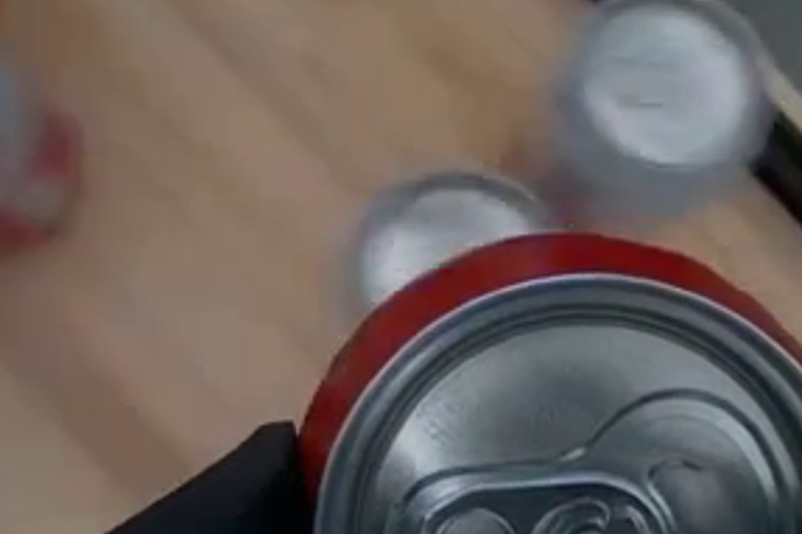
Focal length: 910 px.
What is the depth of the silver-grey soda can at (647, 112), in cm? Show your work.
Real size ~ 6.1 cm
Opposite edges: (553, 94), (765, 135)
Size in pixels = sqrt((765 - 553)**2 + (135 - 94)**2) = 216 px
Depth = focal length * real size / size in pixels = 910 * 6.1 / 216 = 25.7 cm
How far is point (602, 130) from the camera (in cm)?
25.4
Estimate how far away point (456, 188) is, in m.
0.255
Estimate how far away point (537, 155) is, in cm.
37.8
